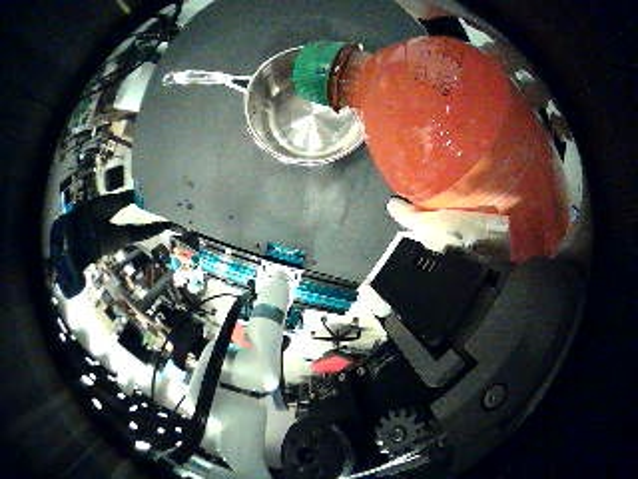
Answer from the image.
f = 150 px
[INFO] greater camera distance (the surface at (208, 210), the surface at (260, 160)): The surface at (208, 210)
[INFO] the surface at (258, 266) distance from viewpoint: 483 mm
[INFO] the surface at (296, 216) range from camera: 313 mm
